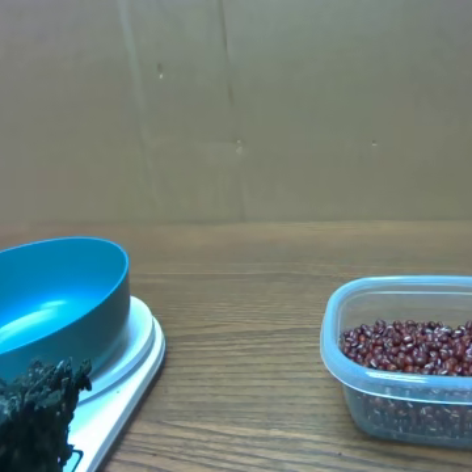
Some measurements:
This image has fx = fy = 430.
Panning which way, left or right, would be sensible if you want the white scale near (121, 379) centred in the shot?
Left

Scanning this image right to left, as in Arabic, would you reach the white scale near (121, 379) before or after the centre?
After

